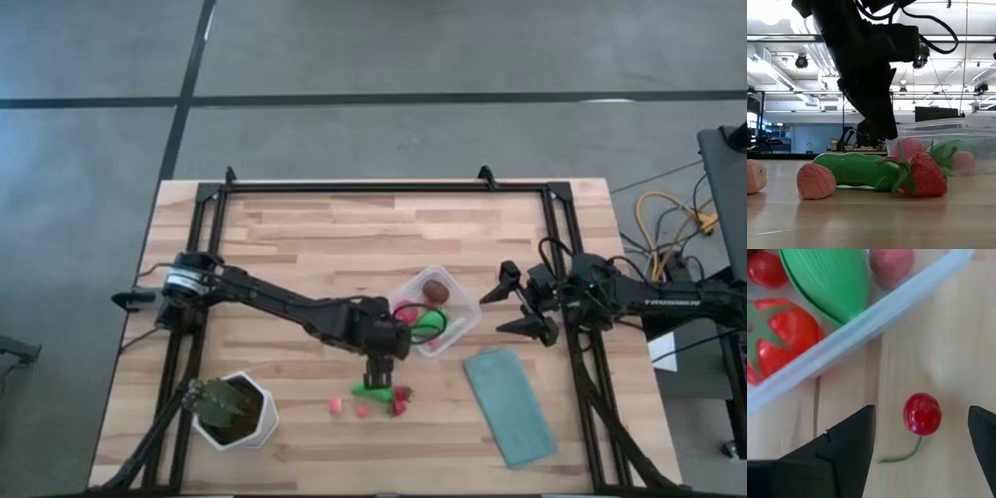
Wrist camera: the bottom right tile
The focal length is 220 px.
Question: Is the gripper going to be short of the small red cherry at pixel x=922, y=415 even after moving 5.2 centimetres in the direction it points? True or false?
Answer: False

Question: Next target the red tomato at pixel x=766, y=336: what gripper-frame move gets the fingertips there? Report lengths in cm.
Answer: left by 7.9, up by 3.6, forward by 1.6

